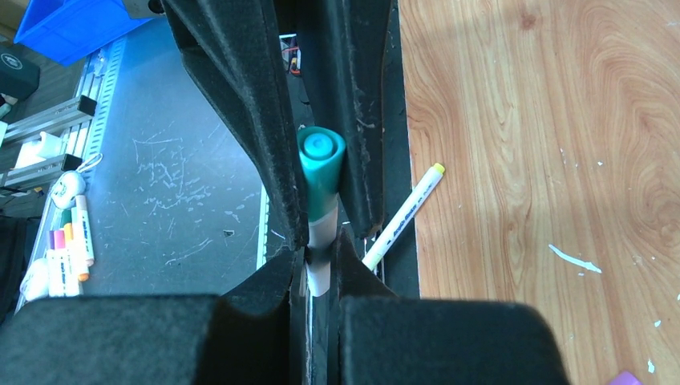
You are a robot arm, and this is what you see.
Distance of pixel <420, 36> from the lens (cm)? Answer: 35.0 cm
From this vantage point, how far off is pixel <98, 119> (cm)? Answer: 58.1 cm
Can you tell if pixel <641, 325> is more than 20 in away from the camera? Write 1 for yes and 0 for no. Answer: 0
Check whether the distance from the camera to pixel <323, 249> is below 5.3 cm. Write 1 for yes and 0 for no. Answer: 0
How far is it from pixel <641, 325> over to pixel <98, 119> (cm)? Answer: 72.9 cm
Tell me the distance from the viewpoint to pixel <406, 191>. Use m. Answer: 0.312 m
